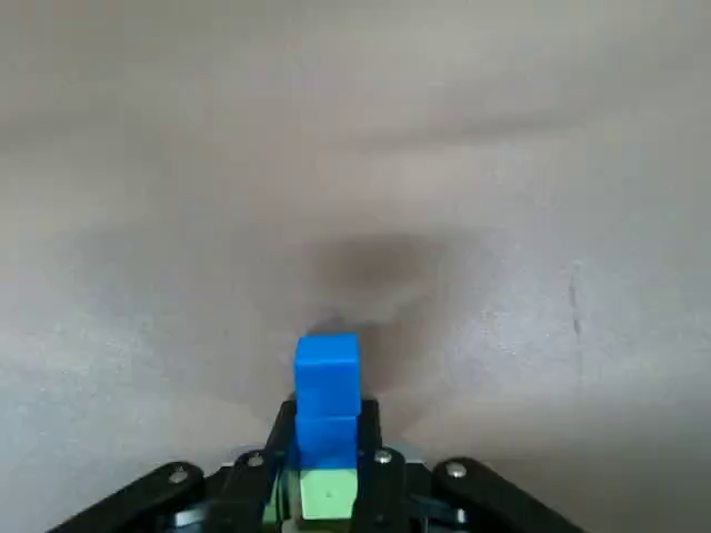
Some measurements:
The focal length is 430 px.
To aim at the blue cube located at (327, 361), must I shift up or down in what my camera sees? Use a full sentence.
In this camera frame, the fingers aim at the blue cube located at (327, 361) once they move up.

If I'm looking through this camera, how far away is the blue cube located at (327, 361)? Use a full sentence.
Along the camera's viewing axis, the blue cube located at (327, 361) is 5.1 inches out.

